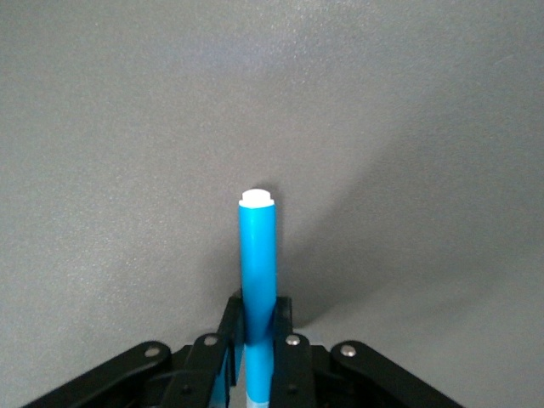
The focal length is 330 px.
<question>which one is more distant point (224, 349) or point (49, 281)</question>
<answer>point (49, 281)</answer>
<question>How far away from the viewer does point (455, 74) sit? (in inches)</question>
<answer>5.5 in</answer>
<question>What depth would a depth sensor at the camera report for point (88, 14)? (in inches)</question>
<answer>5.3 in</answer>
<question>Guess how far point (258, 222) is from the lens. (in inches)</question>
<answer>5.3 in</answer>
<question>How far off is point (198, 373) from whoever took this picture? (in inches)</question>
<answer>3.7 in</answer>
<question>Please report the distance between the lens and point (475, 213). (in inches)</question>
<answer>5.9 in</answer>
